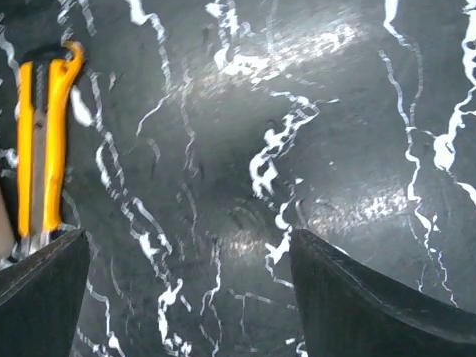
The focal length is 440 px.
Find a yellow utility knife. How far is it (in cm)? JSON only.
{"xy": [50, 68], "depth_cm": 26.7}
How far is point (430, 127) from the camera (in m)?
0.253
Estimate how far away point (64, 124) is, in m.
0.283
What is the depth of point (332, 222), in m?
0.272
